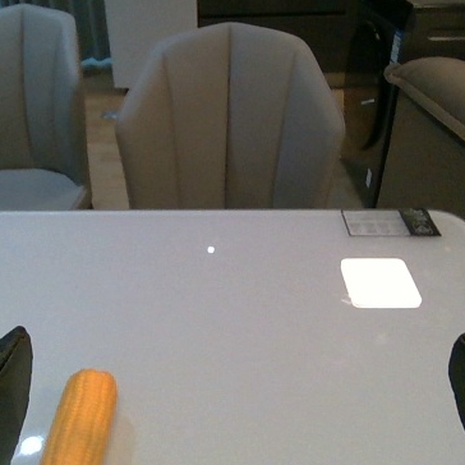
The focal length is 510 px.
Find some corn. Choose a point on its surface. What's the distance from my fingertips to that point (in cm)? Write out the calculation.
Where the fingertips would meet: pixel (238, 349), depth ≈ 10.0 cm
Corn: pixel (73, 446), depth ≈ 40.9 cm
Forward = object depth - fingertip depth = 40.9 - 10.0 = 30.9 cm
Right of the fingertips ≈ -10.9 cm
Down from the fingertips ≈ 14.8 cm
Straight-line distance = √(forward² + right² + down²) = √(30.9² + (-10.9)² + 14.8²) = 36.0 cm
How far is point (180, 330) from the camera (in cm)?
60.9
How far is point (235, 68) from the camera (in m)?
1.03
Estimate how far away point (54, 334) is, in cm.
60.2
